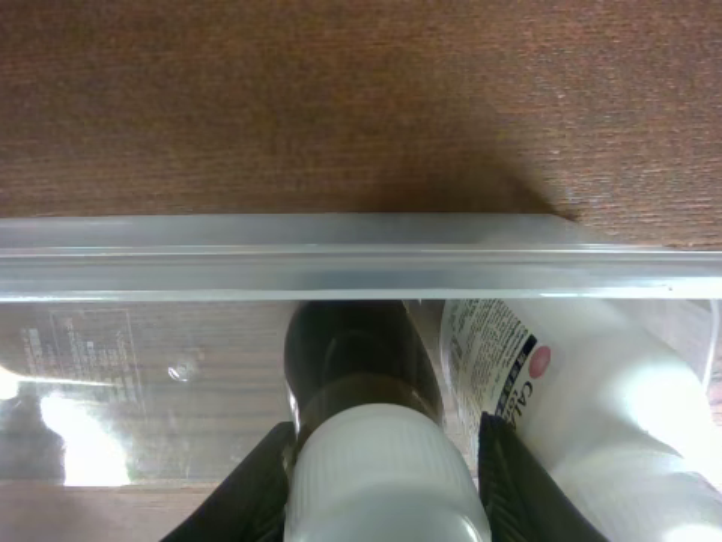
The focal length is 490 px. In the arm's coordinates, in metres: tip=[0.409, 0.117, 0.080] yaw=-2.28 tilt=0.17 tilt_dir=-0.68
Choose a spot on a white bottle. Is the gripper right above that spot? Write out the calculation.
White bottle: pixel (599, 407)
Spot straight below the gripper: (371, 301)
Gap right in the image ≈ 0.038 m
Gap up in the image ≈ 0.016 m, after correcting for the viewing angle (in raw pixels, the point is below the landing spot)
Image right, in the arm's axes = (cos(yaw), sin(yaw)) = (cos(-2.28), sin(-2.28)) = (-0.651, -0.759)
Image up, in the arm's axes = (-sin(yaw), cos(yaw)) = (0.759, -0.651)
Move = gap right × image right + gap up × image up = 0.038 × (-0.651, -0.759) + 0.016 × (0.759, -0.651) = (-0.013, -0.039) m
Goal = tip + move = (0.409, 0.117) + (-0.013, -0.039) = (0.396, 0.078) m
Length of the move = √((-0.013)² + (-0.039)²) = 0.041 m
Lined up (within 0.02 m)? 0.041 ≥ 0.02, so no
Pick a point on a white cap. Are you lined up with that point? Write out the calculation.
White cap: pixel (373, 438)
Spot straight below the gripper: (371, 301)
Gap right in the image ≈ 0.000 m
Gap up in the image ≈ 0.013 m, after correcting for the viewing angle (in raw pixels, the point is below the landing spot)
Image right, in the arm's axes = (cos(yaw), sin(yaw)) = (cos(-2.28), sin(-2.28)) = (-0.651, -0.759)
Image up, in the arm's axes = (-sin(yaw), cos(yaw)) = (0.759, -0.651)
Move = gap right × image right + gap up × image up = 0.000 × (-0.651, -0.759) + 0.013 × (0.759, -0.651) = (0.010, -0.008) m
Goal = tip + move = (0.409, 0.117) + (0.010, -0.008) = (0.419, 0.109) m
Length of the move = √(0.010² + (-0.008)²) = 0.013 m
Lined up (within 0.02 m)? 0.013 < 0.02, so yes
